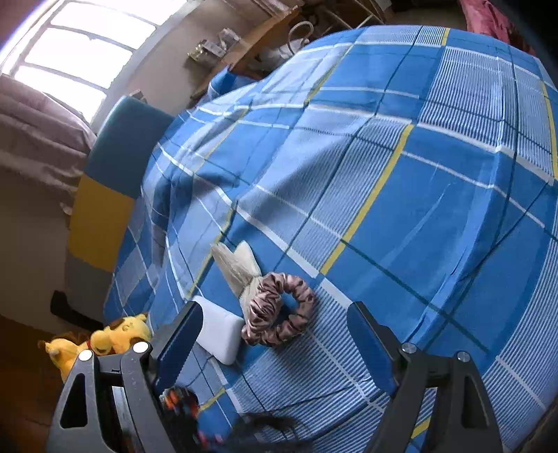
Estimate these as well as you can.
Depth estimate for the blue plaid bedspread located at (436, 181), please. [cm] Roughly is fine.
12
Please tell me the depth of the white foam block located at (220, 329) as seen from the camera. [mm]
220
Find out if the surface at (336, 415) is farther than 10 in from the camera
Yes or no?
No.
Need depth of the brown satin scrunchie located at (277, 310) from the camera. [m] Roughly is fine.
0.17
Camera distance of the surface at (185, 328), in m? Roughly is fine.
0.09
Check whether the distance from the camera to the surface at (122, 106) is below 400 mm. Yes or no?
No.
